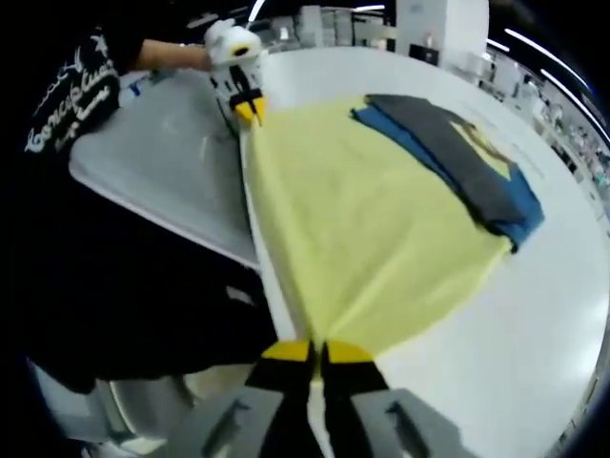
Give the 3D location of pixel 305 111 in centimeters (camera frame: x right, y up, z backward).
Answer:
(-1.4, 21.8, -27.1)

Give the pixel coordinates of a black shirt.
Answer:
(76,105)

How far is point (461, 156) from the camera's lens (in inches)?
7.54

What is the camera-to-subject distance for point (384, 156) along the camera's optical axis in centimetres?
18.9

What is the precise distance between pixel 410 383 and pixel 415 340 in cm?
3.1

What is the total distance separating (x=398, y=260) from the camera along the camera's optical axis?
12.9 cm

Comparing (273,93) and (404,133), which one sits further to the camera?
(273,93)

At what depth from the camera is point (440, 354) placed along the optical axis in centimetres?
10.5

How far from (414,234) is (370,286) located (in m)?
0.055

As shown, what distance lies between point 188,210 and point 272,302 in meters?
0.091

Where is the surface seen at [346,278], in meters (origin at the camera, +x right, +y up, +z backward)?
(0.021, -0.021, -0.128)

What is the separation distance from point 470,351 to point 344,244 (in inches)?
5.19

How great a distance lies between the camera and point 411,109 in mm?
241

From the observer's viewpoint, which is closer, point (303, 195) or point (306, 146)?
point (303, 195)

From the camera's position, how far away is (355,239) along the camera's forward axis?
0.464 ft

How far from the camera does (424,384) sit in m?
0.097

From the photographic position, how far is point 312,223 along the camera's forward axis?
0.151m

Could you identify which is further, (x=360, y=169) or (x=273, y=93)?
(x=273, y=93)
